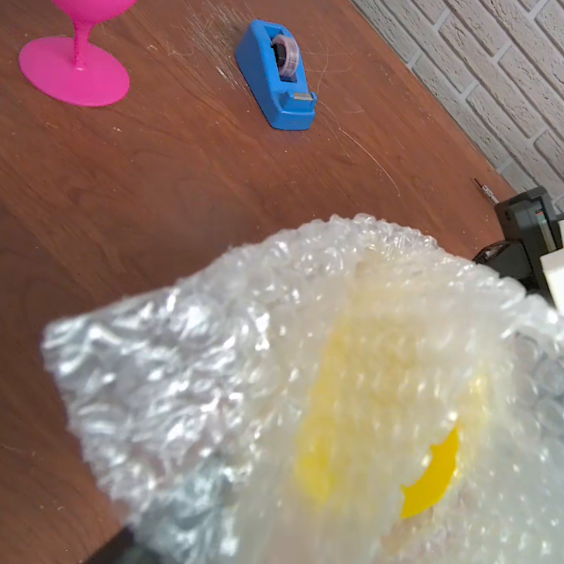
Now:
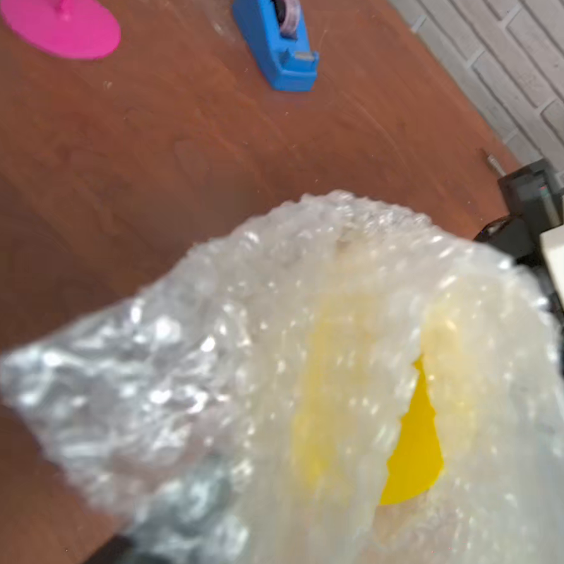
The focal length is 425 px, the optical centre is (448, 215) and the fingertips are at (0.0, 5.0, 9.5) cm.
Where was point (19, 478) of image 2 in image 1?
[25, 512]
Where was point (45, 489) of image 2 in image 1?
[47, 521]
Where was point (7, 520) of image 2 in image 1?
[10, 552]
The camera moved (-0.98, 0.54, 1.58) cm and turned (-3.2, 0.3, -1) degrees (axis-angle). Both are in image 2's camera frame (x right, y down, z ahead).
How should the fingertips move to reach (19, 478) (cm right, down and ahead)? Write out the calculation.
Match in image 1: (25, 512)
Lens distortion: small, but non-square pixels can throw off triangulation
Estimated depth ≈ 22.1 cm
Right of the camera ≈ -22.4 cm
Down from the camera ≈ 12.8 cm
Offset = (right, down, depth) - fingertips = (-22.4, 12.8, 22.1) - (0.0, 5.0, 9.5) = (-22.4, 7.8, 12.6) cm
Between the fingers? no
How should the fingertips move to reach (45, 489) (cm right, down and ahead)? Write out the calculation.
Match in image 1: (47, 521)
Lens distortion: small, but non-square pixels can throw off triangulation
Estimated depth ≈ 22.5 cm
Right of the camera ≈ -21.4 cm
Down from the camera ≈ 13.6 cm
Offset = (right, down, depth) - fingertips = (-21.4, 13.6, 22.5) - (0.0, 5.0, 9.5) = (-21.4, 8.6, 13.0) cm
Between the fingers? no
